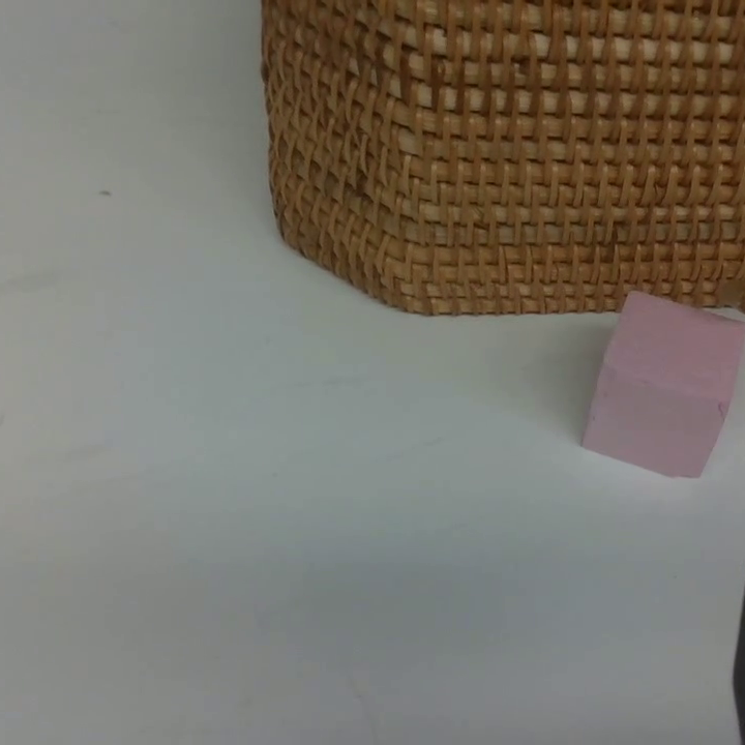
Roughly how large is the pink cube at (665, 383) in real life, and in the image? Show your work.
Physical size ≈ 4.7 cm
Edges: (641, 465), (688, 307)
Size in pixels = √((688 - 641)² + (465 - 307)²) = 165 px
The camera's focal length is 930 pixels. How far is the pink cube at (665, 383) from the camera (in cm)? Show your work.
Distance from the camera = focal length · physical size / size in pixels = 930 · 4.7 / 165 = 26.5 cm
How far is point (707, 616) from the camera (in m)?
0.236
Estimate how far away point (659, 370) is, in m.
0.246
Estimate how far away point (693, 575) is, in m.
0.244
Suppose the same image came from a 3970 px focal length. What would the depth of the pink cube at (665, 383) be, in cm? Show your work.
Distance from the camera = focal length · physical size / size in pixels = 3970 · 4.7 / 165 = 113.1 cm
